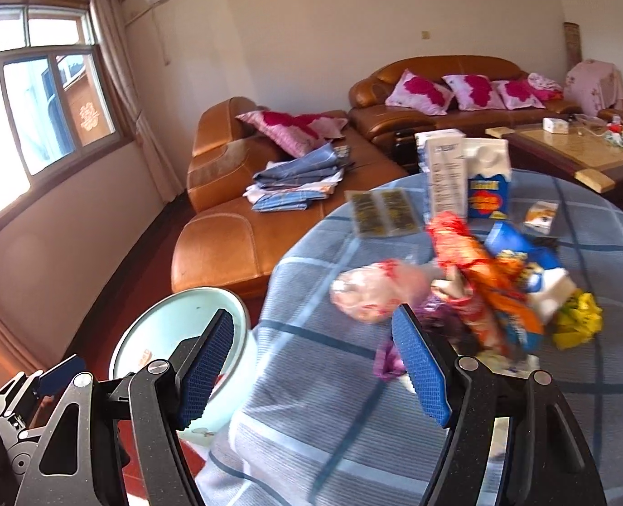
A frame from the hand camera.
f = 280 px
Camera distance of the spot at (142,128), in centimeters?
204.7 cm

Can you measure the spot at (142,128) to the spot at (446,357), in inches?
109.8 in

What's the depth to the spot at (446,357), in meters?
0.078 m

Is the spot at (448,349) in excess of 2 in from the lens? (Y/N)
Y

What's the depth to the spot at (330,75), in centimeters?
225.5 cm

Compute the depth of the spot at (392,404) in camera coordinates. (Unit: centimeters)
19.1 cm

